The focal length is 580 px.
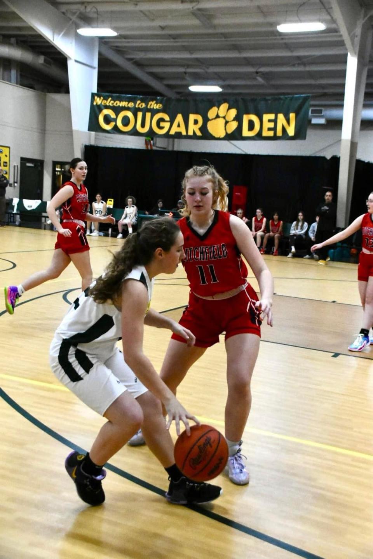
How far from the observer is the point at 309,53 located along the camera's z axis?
58.9 feet

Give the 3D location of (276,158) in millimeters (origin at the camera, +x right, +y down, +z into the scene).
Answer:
(2975, -3986, 19016)

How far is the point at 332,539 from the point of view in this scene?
2.49 metres

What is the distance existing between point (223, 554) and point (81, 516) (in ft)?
2.18

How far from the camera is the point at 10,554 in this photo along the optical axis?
223cm

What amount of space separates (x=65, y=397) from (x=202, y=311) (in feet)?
4.68

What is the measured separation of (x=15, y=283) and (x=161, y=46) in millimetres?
13431

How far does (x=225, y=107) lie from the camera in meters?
16.4

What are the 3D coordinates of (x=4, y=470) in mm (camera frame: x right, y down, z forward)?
(-925, 970, 2934)

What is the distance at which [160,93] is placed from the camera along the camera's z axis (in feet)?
81.3

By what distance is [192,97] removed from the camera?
25.1 meters

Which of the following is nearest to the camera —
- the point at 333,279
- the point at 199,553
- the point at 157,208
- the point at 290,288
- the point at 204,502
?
the point at 199,553

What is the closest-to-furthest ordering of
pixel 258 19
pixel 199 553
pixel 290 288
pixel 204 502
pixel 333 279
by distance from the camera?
pixel 199 553 < pixel 204 502 < pixel 290 288 < pixel 333 279 < pixel 258 19

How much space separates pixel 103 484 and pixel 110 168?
60.8 feet

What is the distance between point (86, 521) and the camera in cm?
251

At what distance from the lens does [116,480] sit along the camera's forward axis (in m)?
2.93

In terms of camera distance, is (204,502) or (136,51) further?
(136,51)

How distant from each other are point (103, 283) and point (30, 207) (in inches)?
710

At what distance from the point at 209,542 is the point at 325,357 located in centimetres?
354

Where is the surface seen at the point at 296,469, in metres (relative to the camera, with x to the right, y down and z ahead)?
(0.61, 1.05, 3.20)

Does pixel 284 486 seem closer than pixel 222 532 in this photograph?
No

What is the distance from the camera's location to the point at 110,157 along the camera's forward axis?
2042 centimetres

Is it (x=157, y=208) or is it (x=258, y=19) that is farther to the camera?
(x=157, y=208)
